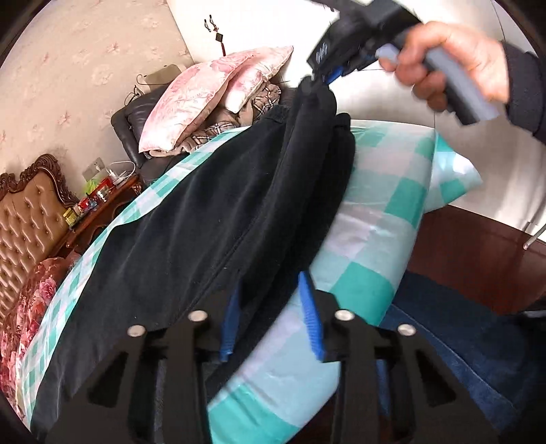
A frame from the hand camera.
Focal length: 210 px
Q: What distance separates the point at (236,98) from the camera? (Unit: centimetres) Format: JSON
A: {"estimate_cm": 83.0}
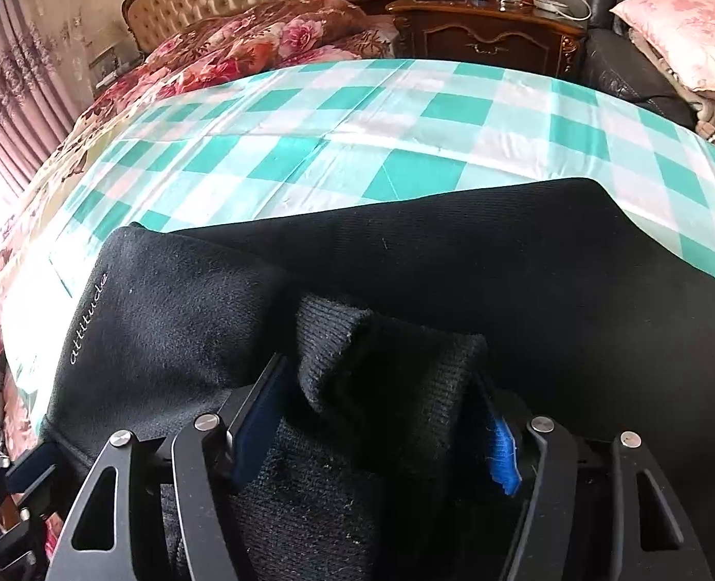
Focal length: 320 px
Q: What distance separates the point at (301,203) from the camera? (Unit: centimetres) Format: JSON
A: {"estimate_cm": 22.0}
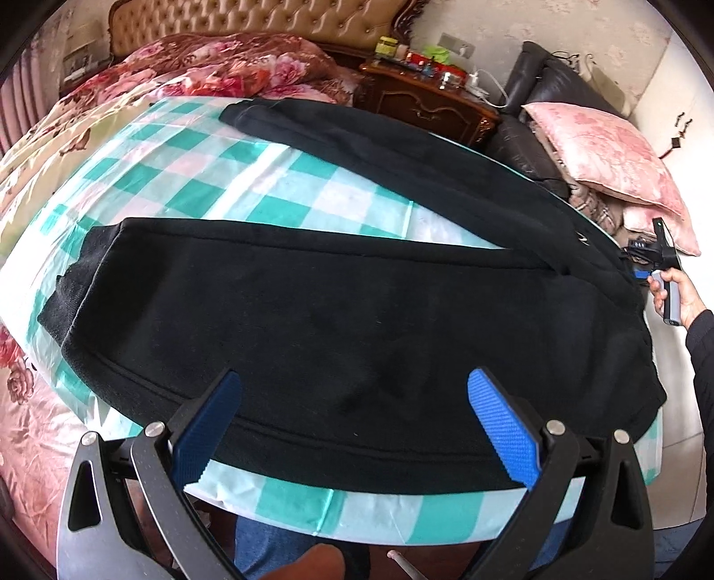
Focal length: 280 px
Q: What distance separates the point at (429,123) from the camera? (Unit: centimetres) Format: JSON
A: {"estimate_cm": 95.7}
